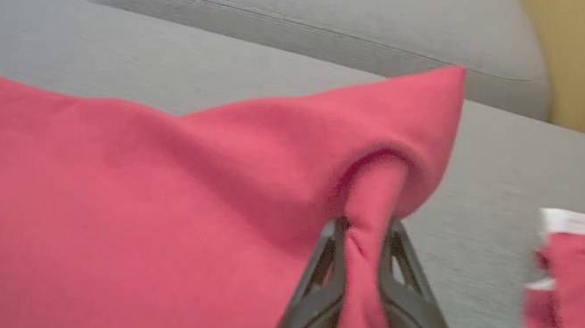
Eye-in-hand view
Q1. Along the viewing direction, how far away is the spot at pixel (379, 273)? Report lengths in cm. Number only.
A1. 8.0

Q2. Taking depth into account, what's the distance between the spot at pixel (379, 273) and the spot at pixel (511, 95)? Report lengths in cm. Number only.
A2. 46.8

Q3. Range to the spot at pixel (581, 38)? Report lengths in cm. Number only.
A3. 49.1

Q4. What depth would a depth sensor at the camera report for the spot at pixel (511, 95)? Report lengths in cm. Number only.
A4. 47.3

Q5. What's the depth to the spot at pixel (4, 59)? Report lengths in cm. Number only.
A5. 27.2

